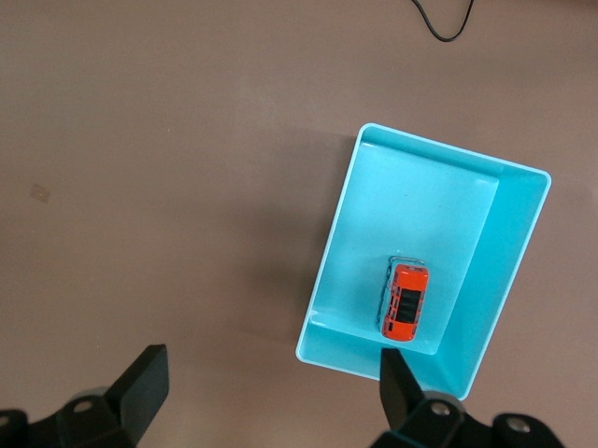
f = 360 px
By my estimate, the spot at pixel [582, 265] is 550 mm from the camera.
Looking through the camera, the spot at pixel [550, 240] is about 545 mm away.
From the lens, the spot at pixel [213, 433] is about 616 mm away.
Measured from the camera, the spot at pixel [206, 232] is 559 mm away.
